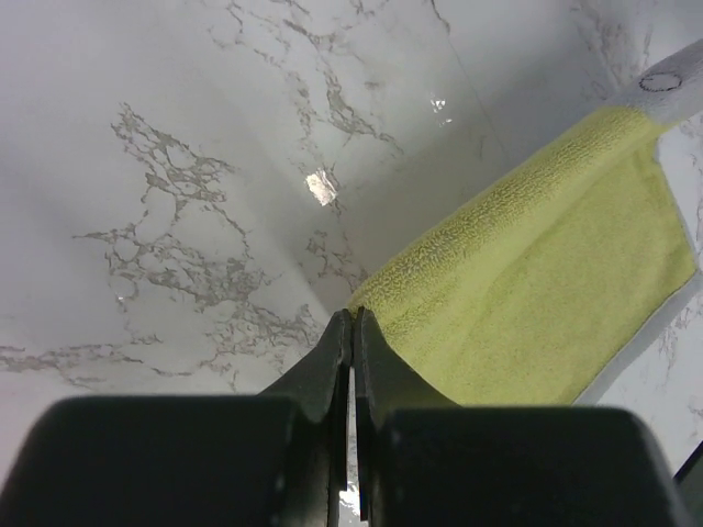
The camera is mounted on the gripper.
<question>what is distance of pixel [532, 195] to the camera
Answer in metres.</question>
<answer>0.167 metres</answer>
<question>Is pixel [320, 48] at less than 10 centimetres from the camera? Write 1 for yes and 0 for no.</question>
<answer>0</answer>
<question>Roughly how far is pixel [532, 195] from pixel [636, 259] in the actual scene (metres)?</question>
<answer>0.184 metres</answer>
